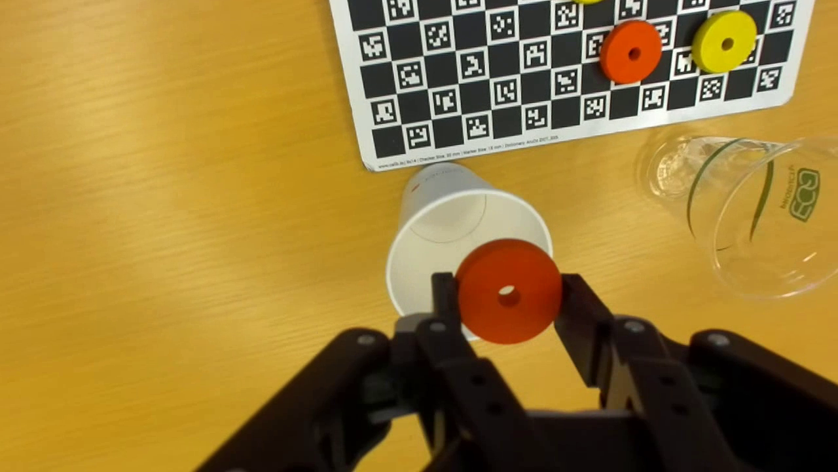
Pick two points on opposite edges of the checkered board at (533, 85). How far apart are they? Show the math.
True size ~ 30.3 cm
Opposite edges: (347, 85), (794, 85)
Size in pixels = 794 - 347 = 447 px
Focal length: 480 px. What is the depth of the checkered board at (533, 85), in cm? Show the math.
Distance from the camera = focal length * true size / size in pixels = 480 * 30.3 / 447 = 32.5 cm
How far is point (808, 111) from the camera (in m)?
0.346
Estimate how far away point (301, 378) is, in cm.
10.4
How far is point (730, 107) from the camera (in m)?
0.332
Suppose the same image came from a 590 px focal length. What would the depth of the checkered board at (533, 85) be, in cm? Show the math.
Distance from the camera = focal length * true size / size in pixels = 590 * 30.3 / 447 = 40.0 cm
